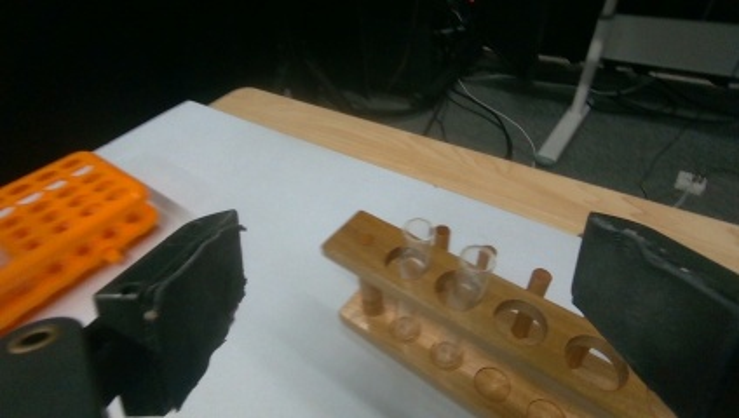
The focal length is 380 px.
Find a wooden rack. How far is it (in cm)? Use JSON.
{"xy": [539, 368], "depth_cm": 15.1}
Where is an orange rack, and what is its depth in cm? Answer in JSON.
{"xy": [77, 213], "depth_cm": 30.7}
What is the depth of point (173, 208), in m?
0.377
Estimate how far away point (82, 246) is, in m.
0.313
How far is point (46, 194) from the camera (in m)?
0.329
